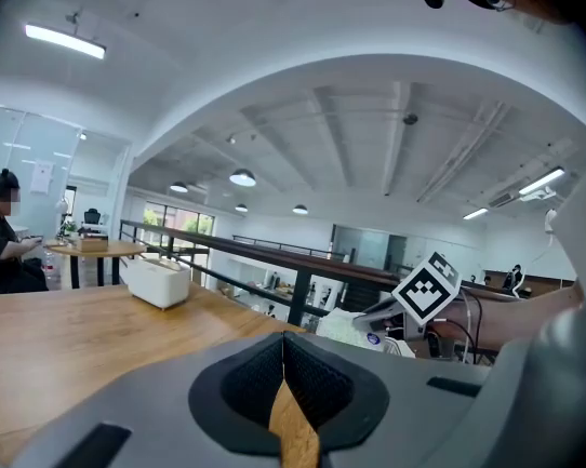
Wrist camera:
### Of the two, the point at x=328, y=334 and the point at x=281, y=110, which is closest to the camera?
the point at x=328, y=334

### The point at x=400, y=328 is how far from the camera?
22.0 cm

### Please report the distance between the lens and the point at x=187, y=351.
27.6 cm

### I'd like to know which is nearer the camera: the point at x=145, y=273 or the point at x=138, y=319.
the point at x=138, y=319

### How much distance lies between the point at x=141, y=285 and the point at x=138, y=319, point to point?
12.7 cm

